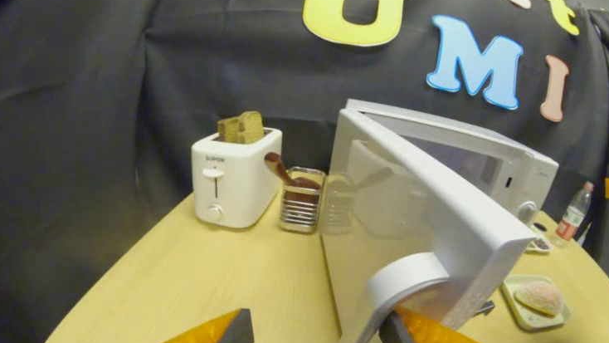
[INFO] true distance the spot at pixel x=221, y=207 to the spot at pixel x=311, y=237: 185 mm.
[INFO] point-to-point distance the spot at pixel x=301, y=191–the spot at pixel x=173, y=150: 530 mm.
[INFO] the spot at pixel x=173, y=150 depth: 792 mm.
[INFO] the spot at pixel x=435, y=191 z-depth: 132 mm.
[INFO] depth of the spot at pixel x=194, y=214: 522 mm.
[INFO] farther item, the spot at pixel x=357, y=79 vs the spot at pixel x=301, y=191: The spot at pixel x=357, y=79.
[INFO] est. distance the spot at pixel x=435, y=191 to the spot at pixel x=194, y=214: 503 mm.
